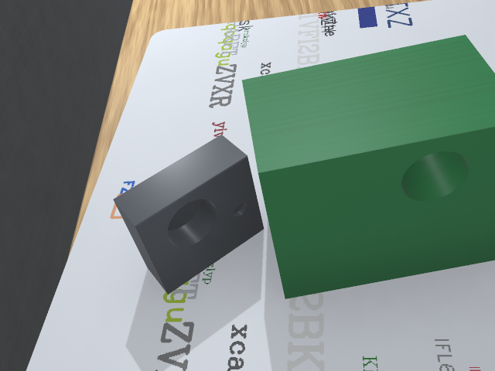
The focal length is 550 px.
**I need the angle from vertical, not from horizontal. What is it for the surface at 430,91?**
roughly 90°

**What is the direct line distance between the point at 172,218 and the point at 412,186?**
roughly 11.6 cm

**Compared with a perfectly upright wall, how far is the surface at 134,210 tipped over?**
roughly 90°

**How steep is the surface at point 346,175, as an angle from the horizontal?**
roughly 90°

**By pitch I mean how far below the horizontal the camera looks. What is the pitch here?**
roughly 45°

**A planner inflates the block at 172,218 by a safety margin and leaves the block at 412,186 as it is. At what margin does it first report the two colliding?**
roughly 0.4 cm

